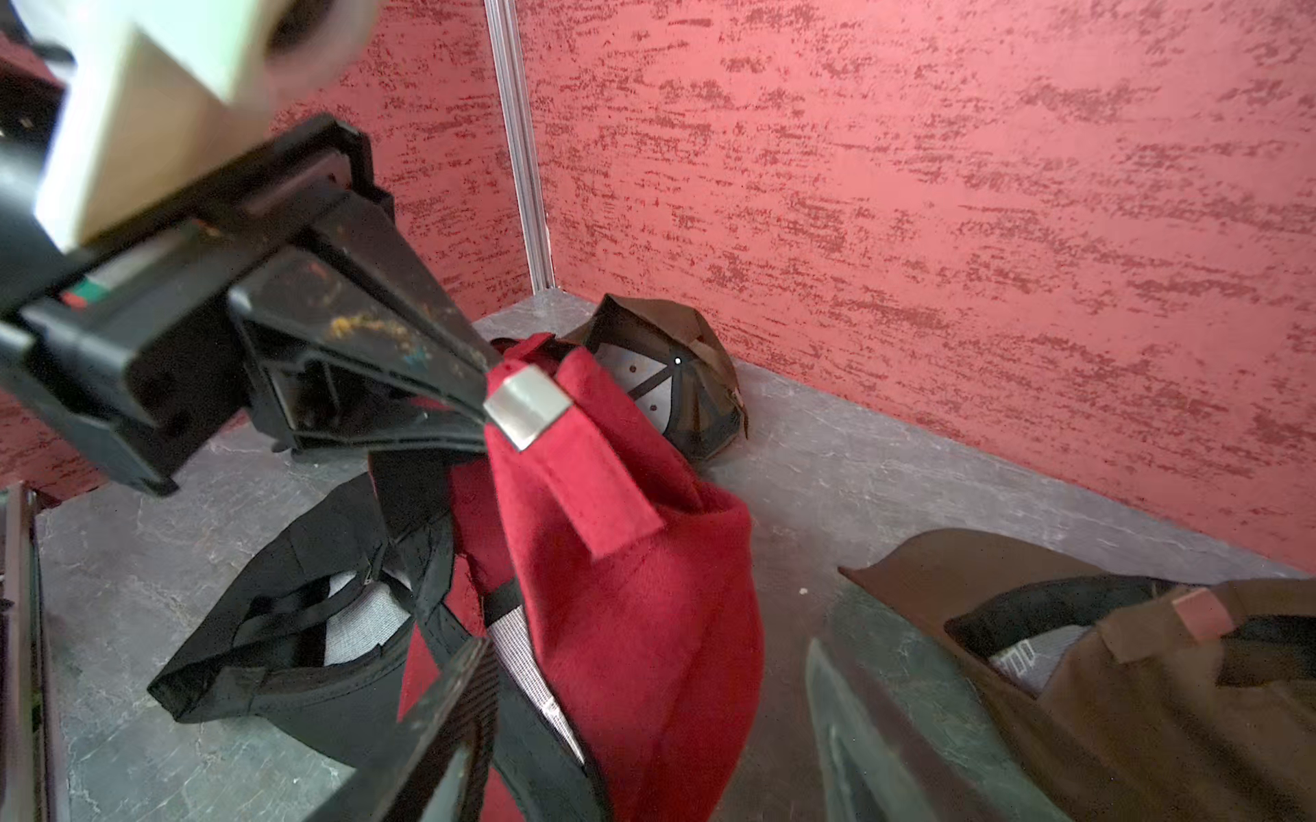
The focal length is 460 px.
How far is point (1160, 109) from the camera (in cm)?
33.7
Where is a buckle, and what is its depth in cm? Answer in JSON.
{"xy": [526, 405], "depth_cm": 12.2}
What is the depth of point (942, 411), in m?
0.537
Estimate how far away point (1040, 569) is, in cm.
36.3
